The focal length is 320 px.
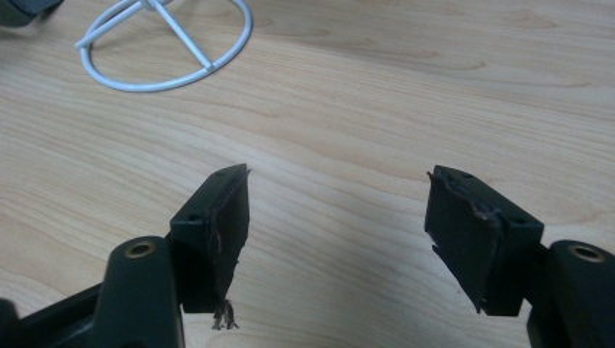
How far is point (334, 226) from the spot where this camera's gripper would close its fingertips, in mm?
57

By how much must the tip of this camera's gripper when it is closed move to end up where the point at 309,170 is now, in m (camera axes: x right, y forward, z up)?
(-0.007, 0.071, 0.008)

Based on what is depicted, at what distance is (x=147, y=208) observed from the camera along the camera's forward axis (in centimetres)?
17.6

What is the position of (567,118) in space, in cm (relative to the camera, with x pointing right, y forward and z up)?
(16.2, 19.4, 3.4)

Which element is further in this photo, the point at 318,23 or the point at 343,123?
the point at 318,23

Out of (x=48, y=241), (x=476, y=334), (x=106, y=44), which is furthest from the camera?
(x=106, y=44)

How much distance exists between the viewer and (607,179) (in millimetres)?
171

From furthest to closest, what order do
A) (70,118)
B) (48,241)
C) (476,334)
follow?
1. (70,118)
2. (48,241)
3. (476,334)

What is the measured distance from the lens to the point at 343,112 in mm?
206

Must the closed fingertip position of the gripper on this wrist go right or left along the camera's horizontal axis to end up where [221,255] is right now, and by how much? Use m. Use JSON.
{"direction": "left", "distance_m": 0.029}

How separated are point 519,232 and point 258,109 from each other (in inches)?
6.81

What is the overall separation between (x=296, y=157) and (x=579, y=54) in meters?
0.22

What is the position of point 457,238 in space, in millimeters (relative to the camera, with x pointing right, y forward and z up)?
(40, 83, -17)

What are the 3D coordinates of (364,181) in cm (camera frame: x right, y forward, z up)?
(3.2, 17.8, -0.5)

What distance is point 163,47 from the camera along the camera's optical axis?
0.825 feet

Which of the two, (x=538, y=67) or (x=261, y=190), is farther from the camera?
(x=538, y=67)

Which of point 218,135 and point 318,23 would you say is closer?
point 218,135

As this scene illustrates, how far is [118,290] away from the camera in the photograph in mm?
55

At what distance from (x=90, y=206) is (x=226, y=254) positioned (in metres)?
0.14

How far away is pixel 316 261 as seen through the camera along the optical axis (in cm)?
15.6

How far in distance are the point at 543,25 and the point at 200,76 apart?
0.26 meters

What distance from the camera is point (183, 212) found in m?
0.07

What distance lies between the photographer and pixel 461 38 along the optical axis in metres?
0.24

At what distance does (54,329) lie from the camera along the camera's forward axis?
58 mm

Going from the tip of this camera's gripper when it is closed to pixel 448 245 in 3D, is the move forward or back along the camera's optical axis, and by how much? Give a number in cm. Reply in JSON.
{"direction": "back", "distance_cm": 2.6}

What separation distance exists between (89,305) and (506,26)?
30.4 cm

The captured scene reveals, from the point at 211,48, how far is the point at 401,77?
147mm
